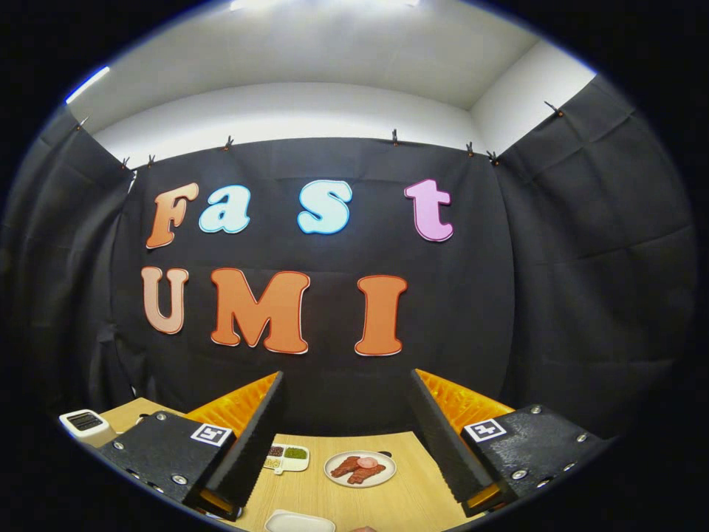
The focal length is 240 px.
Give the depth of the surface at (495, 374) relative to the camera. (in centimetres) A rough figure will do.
70 cm
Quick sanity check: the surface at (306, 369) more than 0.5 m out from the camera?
Yep
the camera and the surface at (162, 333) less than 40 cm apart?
Nope
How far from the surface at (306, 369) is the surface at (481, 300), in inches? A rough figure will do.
26 in
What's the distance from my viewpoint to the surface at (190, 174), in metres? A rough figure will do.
0.86 m
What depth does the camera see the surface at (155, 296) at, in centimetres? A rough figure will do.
76 cm
